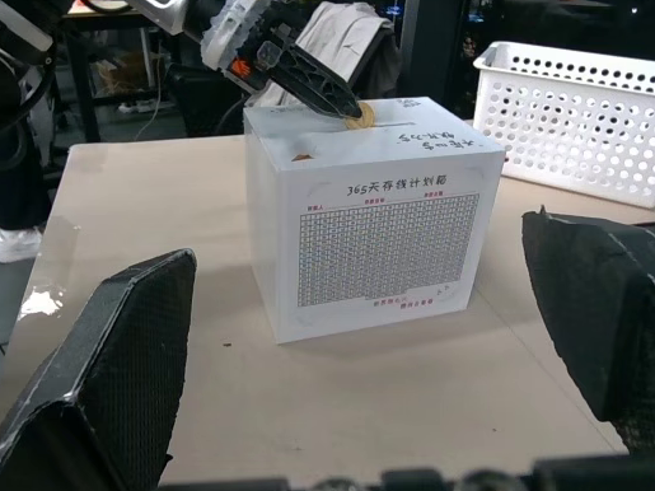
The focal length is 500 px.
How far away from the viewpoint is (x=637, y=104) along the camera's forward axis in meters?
0.52

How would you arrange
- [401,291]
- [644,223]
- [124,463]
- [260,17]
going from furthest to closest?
[644,223]
[401,291]
[260,17]
[124,463]

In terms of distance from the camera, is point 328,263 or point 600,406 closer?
point 600,406

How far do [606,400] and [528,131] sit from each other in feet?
1.86

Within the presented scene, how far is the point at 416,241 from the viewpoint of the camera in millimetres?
354

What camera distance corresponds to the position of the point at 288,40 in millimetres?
309

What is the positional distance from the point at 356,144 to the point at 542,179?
1.190 feet

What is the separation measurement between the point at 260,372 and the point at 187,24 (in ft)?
0.79

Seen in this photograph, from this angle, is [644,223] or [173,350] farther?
[644,223]

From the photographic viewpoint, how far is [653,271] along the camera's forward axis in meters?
0.07

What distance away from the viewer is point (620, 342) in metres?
0.07

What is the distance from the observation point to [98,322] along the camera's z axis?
2.71 inches

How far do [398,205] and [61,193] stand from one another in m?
0.39

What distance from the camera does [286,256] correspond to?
321mm

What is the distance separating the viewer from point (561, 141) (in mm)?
572

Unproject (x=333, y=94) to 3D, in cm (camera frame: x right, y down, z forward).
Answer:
(0.4, -10.0, 33.0)

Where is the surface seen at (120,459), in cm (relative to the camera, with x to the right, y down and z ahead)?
(-2.7, 2.8, 6.6)

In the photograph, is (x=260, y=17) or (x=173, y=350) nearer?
(x=173, y=350)

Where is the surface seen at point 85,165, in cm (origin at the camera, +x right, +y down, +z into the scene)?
(-29.3, -9.7, 59.2)

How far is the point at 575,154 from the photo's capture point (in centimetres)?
57.0

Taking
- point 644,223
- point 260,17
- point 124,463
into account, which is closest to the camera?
point 124,463

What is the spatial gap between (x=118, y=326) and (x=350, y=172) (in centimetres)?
24.8

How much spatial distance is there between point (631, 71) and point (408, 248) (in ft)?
1.62
